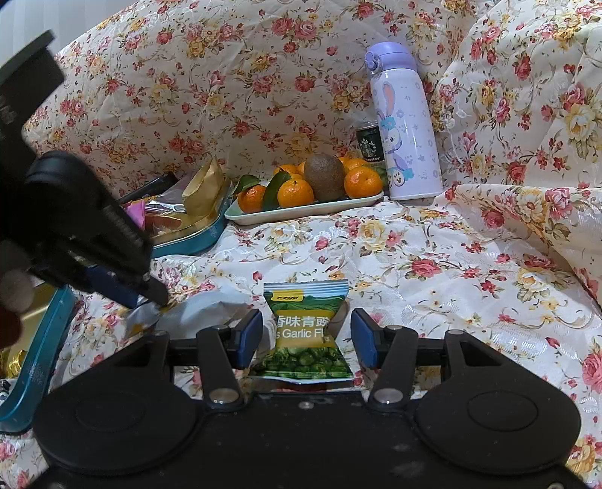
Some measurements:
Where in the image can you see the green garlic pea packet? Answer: (305, 331)
